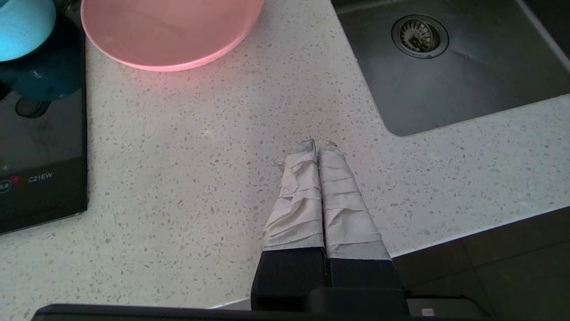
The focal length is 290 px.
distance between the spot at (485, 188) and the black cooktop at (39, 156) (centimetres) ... 41
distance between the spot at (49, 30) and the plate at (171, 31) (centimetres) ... 13
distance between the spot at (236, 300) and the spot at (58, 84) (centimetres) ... 28
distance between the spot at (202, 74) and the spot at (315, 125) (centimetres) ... 13
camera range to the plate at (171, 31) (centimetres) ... 35
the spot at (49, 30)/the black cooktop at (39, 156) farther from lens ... spot at (49, 30)
